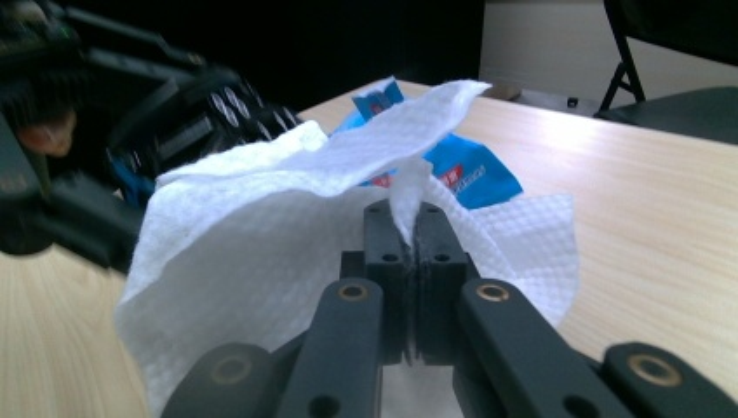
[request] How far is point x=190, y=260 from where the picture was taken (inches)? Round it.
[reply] around 3 inches
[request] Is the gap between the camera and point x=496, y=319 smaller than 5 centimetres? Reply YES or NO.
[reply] NO
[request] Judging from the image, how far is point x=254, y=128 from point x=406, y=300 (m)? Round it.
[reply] around 0.10 metres
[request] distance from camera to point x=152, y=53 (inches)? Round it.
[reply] around 6 inches
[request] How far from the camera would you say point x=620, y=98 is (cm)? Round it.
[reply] around 116 centimetres
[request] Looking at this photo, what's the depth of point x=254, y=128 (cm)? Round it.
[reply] around 15 centimetres
